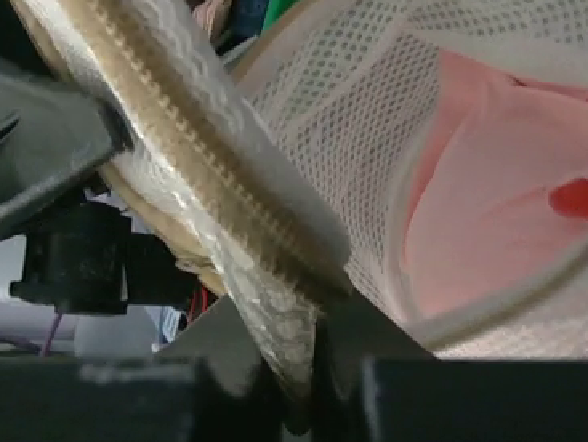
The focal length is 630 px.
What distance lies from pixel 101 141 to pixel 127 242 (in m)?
0.374

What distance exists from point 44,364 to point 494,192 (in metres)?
0.244

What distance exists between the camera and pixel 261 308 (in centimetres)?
8.6

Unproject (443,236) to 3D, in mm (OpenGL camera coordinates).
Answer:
(62, -6, -263)

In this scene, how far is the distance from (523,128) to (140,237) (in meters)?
0.359

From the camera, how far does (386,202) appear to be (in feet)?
0.881

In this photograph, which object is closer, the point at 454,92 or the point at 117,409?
the point at 117,409

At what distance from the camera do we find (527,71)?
0.790ft

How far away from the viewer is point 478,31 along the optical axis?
0.790 feet

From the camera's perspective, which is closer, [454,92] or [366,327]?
[366,327]

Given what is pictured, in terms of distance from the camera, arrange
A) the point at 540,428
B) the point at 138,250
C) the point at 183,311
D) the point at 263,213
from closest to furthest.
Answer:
the point at 540,428 → the point at 263,213 → the point at 138,250 → the point at 183,311

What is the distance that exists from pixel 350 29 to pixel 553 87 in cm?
8.6

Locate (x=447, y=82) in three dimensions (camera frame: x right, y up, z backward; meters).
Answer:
(0.065, 0.059, -0.261)

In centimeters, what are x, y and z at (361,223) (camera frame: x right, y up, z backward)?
(2.8, -0.1, -26.4)

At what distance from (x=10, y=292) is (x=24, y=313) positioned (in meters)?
0.371

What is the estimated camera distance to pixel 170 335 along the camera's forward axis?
2.067 feet

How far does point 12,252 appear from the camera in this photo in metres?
0.477

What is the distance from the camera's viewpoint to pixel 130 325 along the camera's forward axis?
2.365 feet

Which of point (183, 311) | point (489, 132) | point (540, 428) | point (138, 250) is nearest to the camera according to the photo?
point (540, 428)

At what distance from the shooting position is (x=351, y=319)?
0.303 feet

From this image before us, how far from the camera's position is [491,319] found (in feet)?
0.519

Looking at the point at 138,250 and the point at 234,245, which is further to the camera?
the point at 138,250

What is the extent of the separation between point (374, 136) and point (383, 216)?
0.034 m
